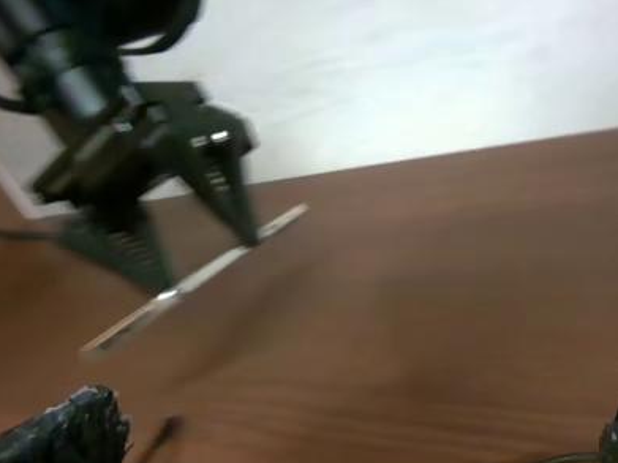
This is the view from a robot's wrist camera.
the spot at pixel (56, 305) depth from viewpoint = 0.65 meters
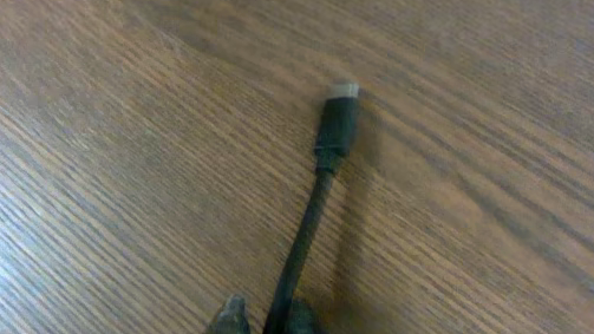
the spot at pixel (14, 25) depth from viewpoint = 0.13 meters
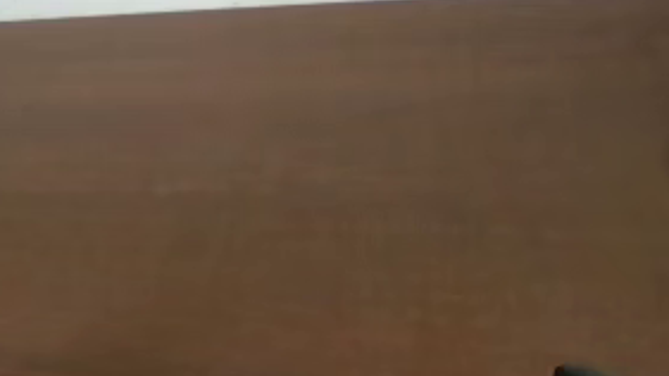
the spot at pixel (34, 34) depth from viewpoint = 0.61 meters
